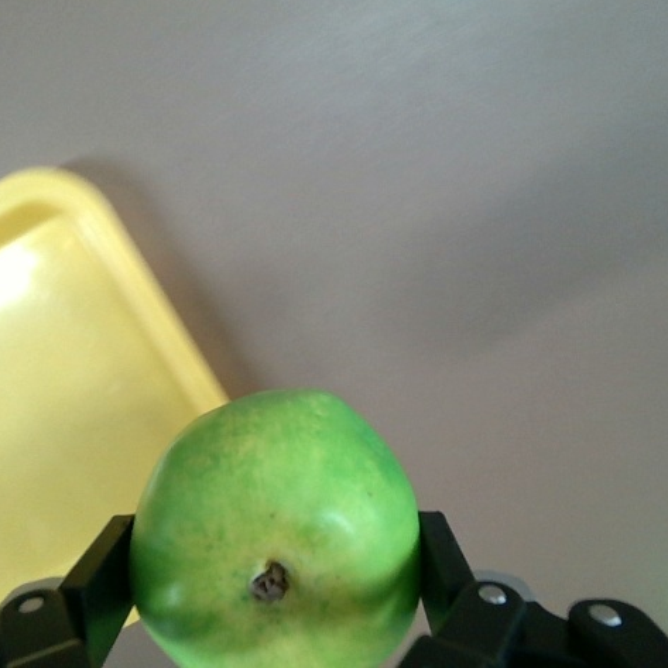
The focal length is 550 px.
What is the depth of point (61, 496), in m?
0.347
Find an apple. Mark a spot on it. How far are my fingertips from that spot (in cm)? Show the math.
Where the fingertips would meet: at (278, 530), depth ≈ 16.4 cm
Apple: at (274, 555), depth ≈ 12.5 cm
Forward = object depth - fingertip depth = 12.5 - 16.4 = -3.9 cm
Right of the fingertips ≈ 0.2 cm
Down from the fingertips ≈ -0.8 cm
Total distance = sqrt(forward^2 + right^2 + down^2) = sqrt((-3.9)^2 + 0.2^2 + (-0.8)^2) = 4.0 cm
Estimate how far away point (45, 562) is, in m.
0.360
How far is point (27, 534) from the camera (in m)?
0.352
